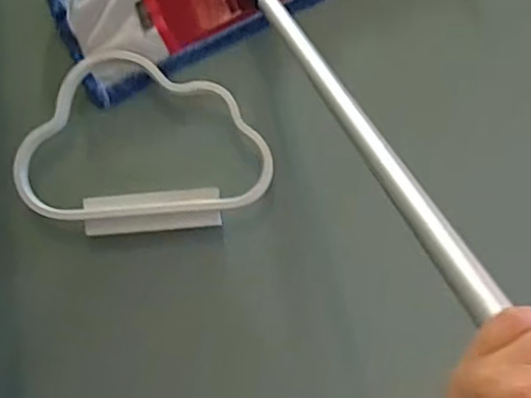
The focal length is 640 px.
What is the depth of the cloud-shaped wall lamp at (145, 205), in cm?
71.1
